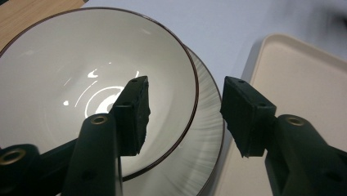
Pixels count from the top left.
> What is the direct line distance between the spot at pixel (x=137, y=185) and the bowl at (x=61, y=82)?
As the crow flies, the spot at pixel (x=137, y=185) to the bowl at (x=61, y=82) is 111 mm.
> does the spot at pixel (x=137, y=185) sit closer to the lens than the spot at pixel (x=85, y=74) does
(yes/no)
Yes.
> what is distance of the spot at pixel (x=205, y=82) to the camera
The spot at pixel (x=205, y=82) sits 168 mm from the camera.
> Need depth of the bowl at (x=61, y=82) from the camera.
Relative to the camera, the bowl at (x=61, y=82) sits at a depth of 158 mm.
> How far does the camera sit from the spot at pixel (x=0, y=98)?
Seen from the camera, the spot at pixel (x=0, y=98) lies at a depth of 123 mm.
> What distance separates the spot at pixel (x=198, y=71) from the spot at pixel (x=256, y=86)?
The spot at pixel (x=198, y=71) and the spot at pixel (x=256, y=86) are 81 mm apart.
